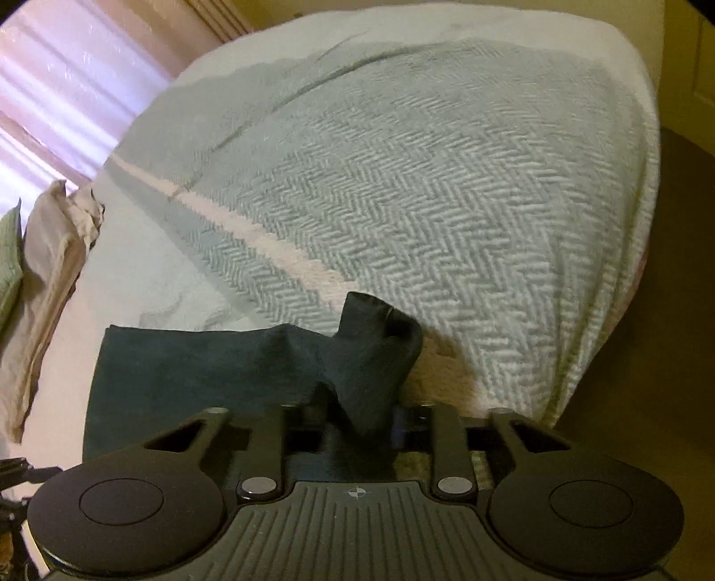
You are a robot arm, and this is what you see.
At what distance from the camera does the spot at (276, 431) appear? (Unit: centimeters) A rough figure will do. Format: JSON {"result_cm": 8}
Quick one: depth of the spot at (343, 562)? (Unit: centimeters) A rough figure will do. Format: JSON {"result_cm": 4}
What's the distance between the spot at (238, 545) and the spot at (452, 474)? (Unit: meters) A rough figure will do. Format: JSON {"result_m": 0.04}
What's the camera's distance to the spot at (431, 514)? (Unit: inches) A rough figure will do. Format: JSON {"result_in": 2}
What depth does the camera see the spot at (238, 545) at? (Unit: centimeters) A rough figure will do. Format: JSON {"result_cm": 4}
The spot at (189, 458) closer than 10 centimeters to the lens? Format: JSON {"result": true}
